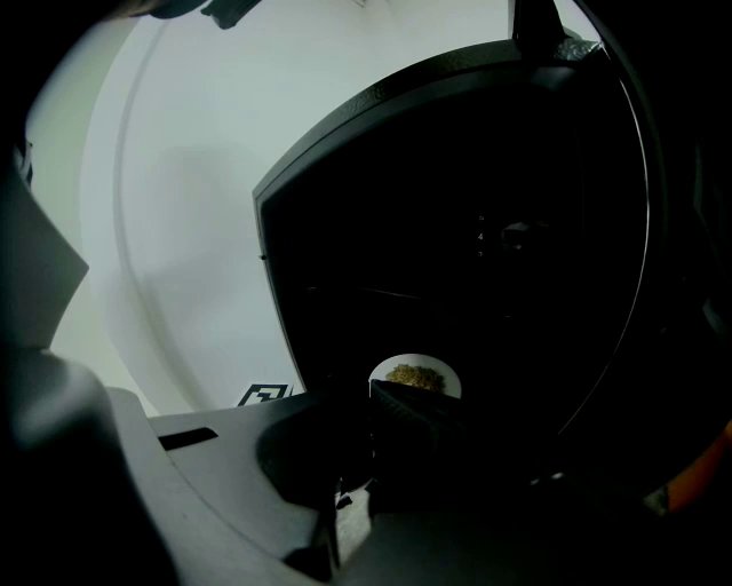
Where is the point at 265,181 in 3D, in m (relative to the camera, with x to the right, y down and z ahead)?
(-0.140, -0.153, 0.191)

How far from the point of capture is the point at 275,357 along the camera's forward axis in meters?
0.493

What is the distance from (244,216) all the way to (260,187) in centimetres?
23.0

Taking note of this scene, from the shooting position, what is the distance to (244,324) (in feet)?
1.350

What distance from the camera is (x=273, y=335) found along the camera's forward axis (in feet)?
1.586

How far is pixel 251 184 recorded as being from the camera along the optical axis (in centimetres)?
35.7

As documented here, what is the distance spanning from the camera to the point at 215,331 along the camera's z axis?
1.165 feet

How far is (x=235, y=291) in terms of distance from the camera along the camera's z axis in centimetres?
38.4

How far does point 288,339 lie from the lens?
29.4cm

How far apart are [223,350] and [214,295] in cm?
15.2

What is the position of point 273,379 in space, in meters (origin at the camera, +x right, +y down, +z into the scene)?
(-0.314, 0.285, 0.497)

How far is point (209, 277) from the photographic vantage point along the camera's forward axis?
0.332 m

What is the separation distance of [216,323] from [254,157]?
1.474 ft

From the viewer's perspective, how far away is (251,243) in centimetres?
39.4

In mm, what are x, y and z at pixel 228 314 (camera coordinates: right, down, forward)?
(-366, 54, 377)
